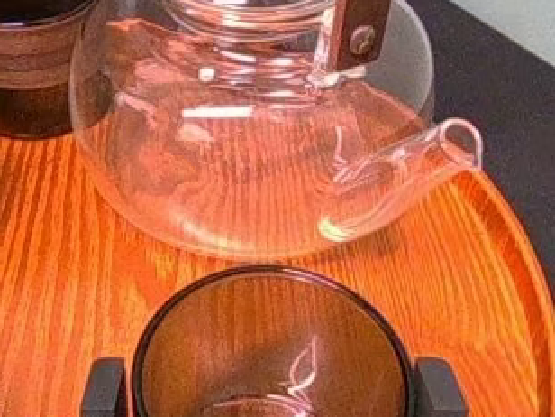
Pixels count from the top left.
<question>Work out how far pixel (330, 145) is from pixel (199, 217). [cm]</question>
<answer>5.4 cm.</answer>
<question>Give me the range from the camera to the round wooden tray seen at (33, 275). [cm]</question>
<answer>26.0 cm.</answer>
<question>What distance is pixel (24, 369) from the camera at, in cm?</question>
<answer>23.1 cm.</answer>
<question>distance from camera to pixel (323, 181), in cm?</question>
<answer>23.5 cm.</answer>
